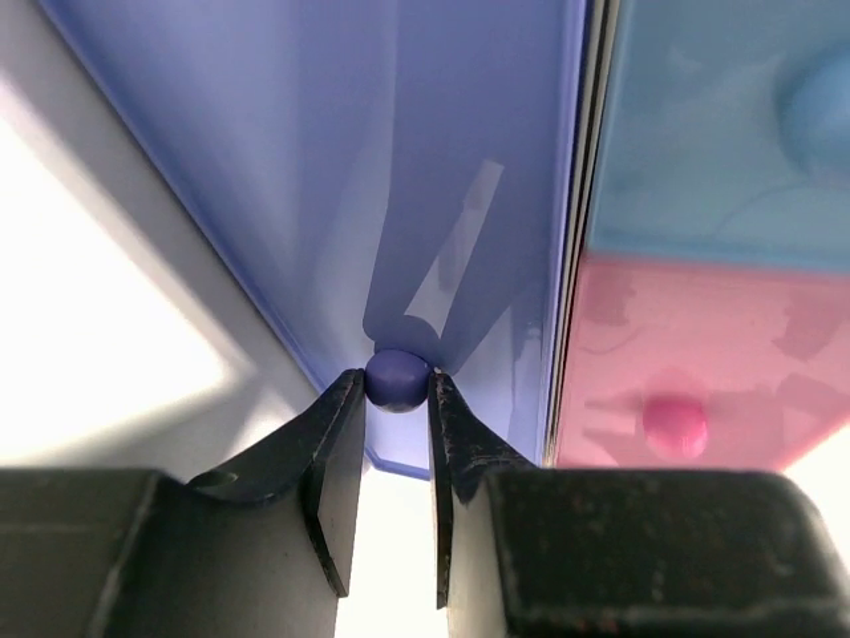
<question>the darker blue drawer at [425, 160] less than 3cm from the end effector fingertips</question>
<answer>no</answer>
